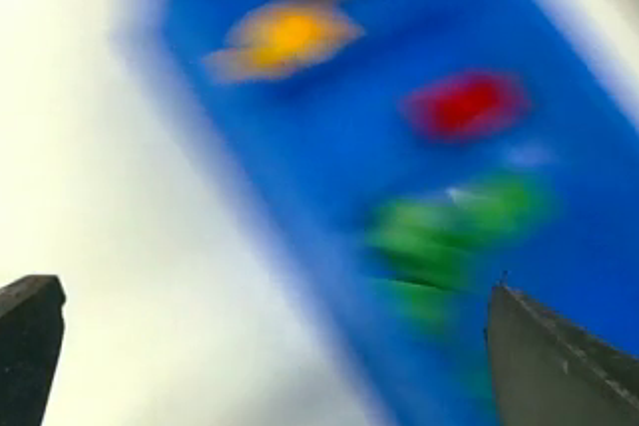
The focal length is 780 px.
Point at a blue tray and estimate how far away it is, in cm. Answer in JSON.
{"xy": [560, 206], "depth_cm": 48.0}
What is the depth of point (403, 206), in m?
0.454
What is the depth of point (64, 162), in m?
0.430
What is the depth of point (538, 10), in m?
0.421
